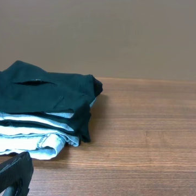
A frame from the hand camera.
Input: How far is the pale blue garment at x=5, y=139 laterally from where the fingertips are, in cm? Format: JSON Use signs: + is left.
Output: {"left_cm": 19.6}
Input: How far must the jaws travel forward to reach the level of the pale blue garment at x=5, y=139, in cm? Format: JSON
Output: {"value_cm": 16.8}
